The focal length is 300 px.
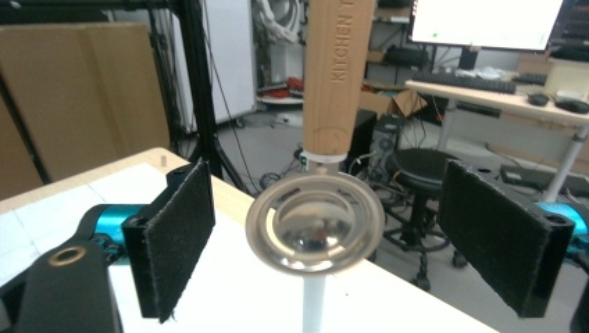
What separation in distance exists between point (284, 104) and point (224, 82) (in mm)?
976

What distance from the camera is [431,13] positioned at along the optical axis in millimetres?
1471

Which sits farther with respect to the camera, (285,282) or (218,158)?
(218,158)

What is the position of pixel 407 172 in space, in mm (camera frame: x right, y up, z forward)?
(415, -20, 1094)

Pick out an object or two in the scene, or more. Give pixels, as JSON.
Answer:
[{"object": "wooden handle", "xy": [336, 68]}]

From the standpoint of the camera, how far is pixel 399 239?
1.361 meters

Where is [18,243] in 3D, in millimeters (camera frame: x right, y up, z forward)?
(-471, -131, 513)

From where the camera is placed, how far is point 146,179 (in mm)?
699

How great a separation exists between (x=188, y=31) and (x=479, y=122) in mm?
1610

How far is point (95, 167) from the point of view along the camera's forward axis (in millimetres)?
1949

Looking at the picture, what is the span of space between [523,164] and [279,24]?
94.77 inches

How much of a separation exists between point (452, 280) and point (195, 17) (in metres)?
1.630

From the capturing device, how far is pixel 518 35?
1306mm

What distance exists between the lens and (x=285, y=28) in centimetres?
299.6

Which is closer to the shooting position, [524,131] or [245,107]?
[524,131]

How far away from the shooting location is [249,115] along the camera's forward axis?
10.570 feet

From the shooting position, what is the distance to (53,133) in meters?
1.741

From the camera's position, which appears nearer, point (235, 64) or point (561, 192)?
point (561, 192)
